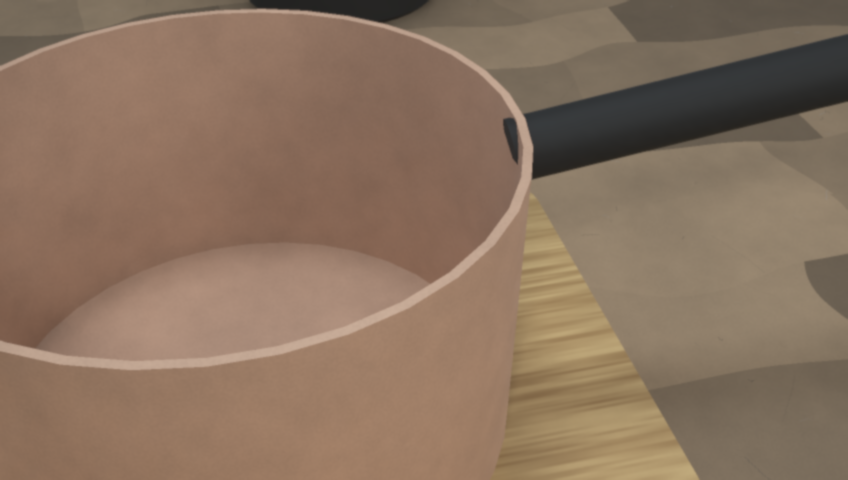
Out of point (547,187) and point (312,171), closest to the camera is point (312,171).
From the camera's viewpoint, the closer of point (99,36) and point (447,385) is point (447,385).
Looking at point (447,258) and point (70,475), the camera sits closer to point (70,475).
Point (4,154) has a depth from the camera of 36 centimetres.
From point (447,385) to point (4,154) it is 19 centimetres.
